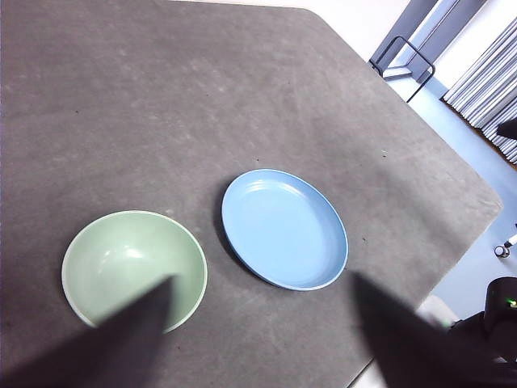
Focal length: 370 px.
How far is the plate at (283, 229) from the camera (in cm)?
51.5
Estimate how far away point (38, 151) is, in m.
0.46
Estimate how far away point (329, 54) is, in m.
0.99
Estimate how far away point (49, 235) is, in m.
0.40
